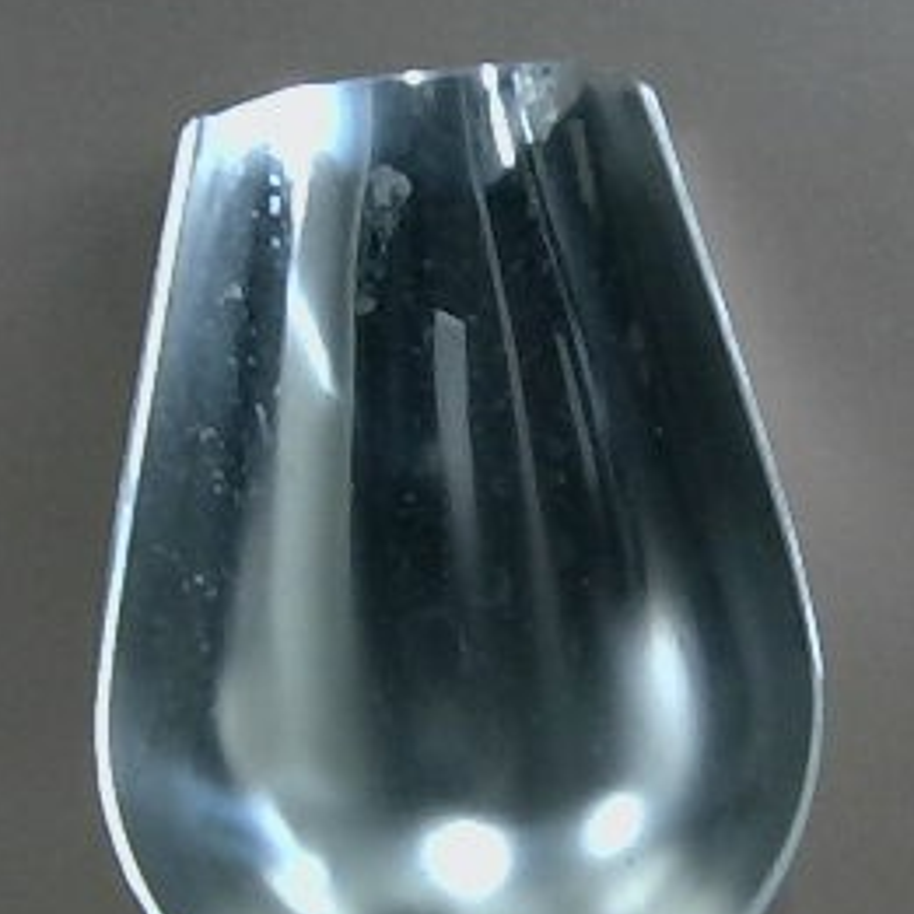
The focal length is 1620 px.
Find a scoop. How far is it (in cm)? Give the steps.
Pixel: (457, 677)
Opposite edges: (99, 707), (817, 707)
Span in pixels = 817 - 99 = 718 px
True span ≈ 11.1 cm
Distance from the camera = focal length · true span / span in pixels = 1620 · 11.1 / 718 = 25.0 cm
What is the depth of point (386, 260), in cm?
25.0
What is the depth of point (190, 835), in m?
0.25
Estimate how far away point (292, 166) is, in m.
0.25
